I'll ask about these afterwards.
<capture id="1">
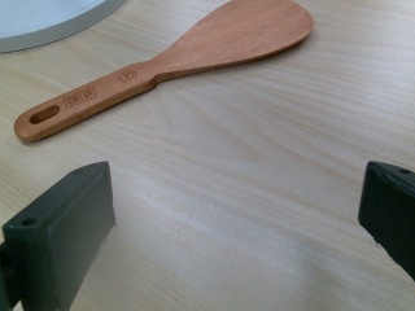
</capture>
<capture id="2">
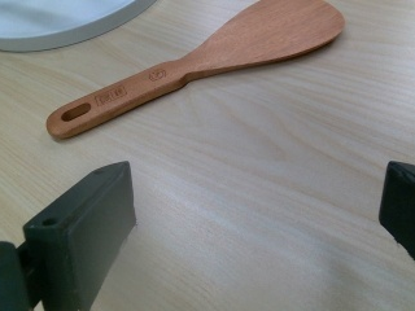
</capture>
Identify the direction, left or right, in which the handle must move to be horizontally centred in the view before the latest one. right
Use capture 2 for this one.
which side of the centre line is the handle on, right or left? left
